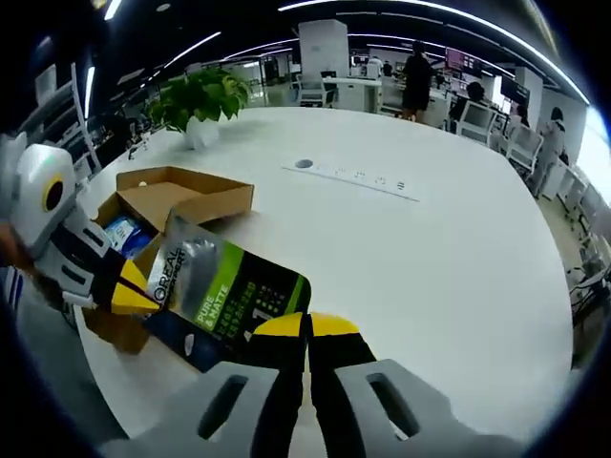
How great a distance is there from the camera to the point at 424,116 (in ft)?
6.813

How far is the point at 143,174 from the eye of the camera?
0.346 meters

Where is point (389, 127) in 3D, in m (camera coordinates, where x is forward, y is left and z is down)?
(0.620, -0.303, -0.356)

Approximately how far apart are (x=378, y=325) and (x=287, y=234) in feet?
0.567

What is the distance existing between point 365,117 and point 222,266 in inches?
31.38

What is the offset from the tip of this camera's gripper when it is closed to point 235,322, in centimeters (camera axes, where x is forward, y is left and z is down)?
(1.1, 6.7, 2.2)

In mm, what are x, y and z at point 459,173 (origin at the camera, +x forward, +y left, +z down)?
(388, -389, -133)

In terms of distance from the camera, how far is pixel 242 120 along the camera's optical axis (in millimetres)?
824

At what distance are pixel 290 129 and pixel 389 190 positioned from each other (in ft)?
1.453

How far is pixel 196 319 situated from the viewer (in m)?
0.136

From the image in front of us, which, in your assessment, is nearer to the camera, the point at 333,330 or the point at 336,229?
the point at 333,330

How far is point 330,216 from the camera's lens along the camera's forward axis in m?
0.308

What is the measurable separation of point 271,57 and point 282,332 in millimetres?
6335

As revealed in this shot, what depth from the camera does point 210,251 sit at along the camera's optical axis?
6.08 inches

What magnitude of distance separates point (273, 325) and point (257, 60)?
21.265ft

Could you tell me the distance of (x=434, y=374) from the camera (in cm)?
12.9

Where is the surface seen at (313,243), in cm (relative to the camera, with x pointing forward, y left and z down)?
(27.1, -1.0, 2.4)

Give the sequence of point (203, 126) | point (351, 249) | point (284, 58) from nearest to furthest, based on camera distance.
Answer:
point (351, 249)
point (203, 126)
point (284, 58)

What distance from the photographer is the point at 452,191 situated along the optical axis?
13.21 inches

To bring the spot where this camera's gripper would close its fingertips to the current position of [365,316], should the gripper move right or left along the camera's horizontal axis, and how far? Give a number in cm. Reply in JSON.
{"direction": "right", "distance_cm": 5.1}

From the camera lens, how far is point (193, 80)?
42.7 cm

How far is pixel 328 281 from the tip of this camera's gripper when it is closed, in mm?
102

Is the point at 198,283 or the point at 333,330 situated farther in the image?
the point at 198,283

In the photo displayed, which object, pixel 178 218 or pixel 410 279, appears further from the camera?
pixel 410 279

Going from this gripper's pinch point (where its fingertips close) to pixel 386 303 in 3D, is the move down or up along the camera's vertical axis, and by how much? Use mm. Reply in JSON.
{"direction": "down", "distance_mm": 32}

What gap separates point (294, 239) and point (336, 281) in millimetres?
86

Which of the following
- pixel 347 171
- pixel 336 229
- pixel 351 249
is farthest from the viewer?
pixel 347 171
